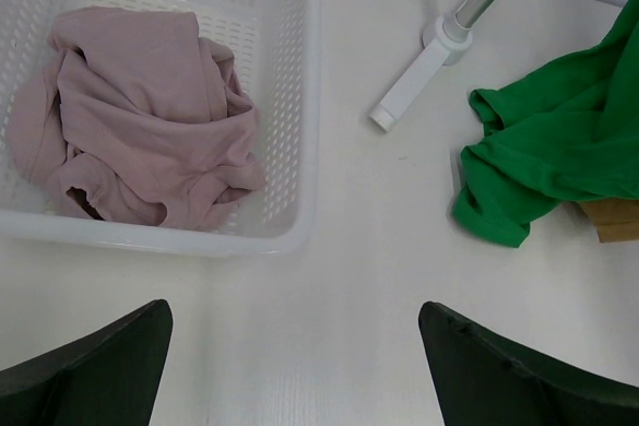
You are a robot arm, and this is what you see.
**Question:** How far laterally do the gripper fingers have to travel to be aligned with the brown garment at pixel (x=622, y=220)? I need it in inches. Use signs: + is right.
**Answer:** 13

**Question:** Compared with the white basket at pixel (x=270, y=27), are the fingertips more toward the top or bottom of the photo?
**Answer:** bottom

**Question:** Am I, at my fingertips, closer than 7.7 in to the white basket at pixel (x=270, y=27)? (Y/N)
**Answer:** N

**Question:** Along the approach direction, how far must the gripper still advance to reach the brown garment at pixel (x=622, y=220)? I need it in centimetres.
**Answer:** 23

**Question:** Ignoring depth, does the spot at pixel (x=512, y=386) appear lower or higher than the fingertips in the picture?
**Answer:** lower

